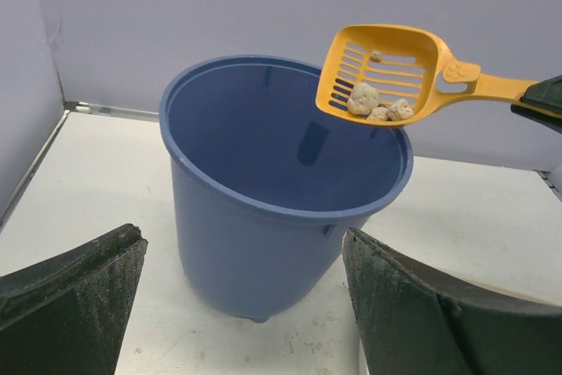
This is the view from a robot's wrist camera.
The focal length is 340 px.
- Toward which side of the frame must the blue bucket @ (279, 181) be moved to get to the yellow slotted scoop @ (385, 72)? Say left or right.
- right
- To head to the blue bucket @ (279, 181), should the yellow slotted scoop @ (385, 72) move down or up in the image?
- down
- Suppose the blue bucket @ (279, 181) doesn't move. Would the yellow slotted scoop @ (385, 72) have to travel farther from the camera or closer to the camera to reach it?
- farther
